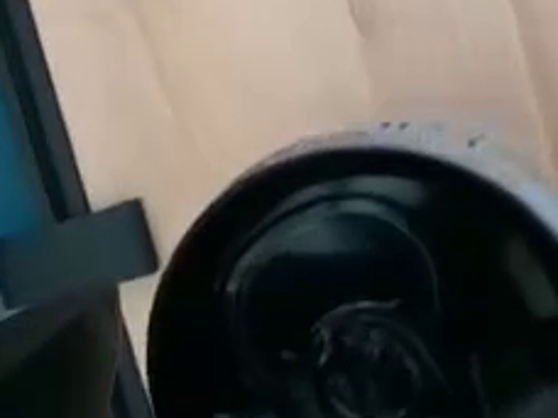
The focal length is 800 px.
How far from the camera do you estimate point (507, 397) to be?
87 millimetres

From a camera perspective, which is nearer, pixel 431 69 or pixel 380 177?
pixel 380 177

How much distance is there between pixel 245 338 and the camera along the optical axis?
0.10 m

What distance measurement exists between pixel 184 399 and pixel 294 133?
0.516 ft

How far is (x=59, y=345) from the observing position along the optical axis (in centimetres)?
8.8

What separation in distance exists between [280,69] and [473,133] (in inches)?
2.48

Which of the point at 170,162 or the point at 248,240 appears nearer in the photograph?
the point at 248,240

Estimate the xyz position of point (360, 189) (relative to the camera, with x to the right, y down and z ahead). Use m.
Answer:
(0.009, -0.002, 0.087)

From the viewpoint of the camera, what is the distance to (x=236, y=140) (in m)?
0.25

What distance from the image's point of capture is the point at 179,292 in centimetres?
9.8

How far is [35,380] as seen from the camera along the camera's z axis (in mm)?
83

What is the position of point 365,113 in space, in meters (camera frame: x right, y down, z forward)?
(0.027, -0.030, 0.242)

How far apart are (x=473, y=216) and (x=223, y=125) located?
0.580ft

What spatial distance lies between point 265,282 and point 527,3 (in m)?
0.17

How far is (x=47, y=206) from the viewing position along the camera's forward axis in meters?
0.27

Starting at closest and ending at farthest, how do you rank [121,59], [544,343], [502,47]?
[544,343], [502,47], [121,59]

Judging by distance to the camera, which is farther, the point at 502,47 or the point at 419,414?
the point at 502,47

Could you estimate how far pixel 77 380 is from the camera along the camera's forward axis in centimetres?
9.3

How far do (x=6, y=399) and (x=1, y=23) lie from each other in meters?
0.22

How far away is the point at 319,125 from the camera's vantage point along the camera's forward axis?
0.25 metres

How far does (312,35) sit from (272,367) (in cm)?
16.5

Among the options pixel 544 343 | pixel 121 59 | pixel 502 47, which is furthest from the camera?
pixel 121 59

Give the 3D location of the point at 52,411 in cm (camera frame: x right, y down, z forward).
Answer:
(-2.4, 2.2, 8.7)
